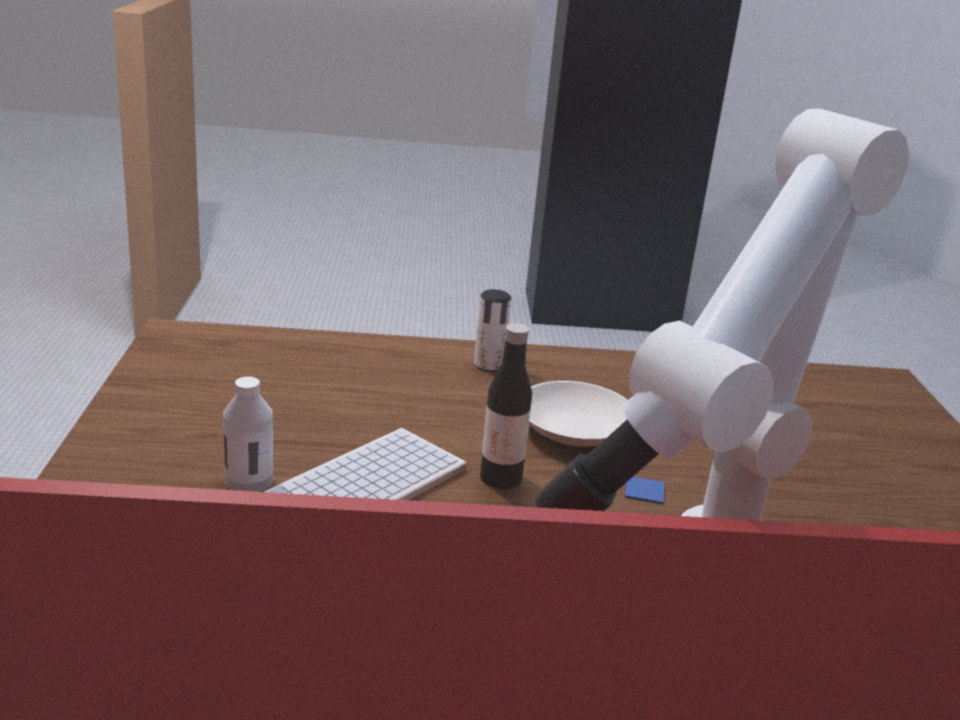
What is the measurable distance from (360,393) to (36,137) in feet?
14.181

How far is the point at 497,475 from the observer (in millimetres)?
1365

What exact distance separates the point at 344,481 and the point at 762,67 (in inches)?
168.75

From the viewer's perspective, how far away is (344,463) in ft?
4.486

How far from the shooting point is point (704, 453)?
1.512 m

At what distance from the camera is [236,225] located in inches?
164.25

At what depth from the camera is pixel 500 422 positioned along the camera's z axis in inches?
52.38

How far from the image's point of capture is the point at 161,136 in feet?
9.683

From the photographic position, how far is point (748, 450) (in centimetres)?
115.3

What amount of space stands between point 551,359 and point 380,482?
537 mm

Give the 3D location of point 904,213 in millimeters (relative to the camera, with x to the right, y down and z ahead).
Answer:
(1893, -653, 4429)

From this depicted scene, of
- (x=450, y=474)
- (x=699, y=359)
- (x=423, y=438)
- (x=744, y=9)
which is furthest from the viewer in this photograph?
(x=744, y=9)

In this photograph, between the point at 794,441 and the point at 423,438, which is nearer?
the point at 794,441

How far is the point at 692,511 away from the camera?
130.0 centimetres

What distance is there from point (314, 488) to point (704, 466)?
1.894 ft

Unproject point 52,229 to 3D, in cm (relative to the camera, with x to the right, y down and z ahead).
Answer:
(-169.5, -51.8, 393.9)

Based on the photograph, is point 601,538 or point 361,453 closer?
point 601,538
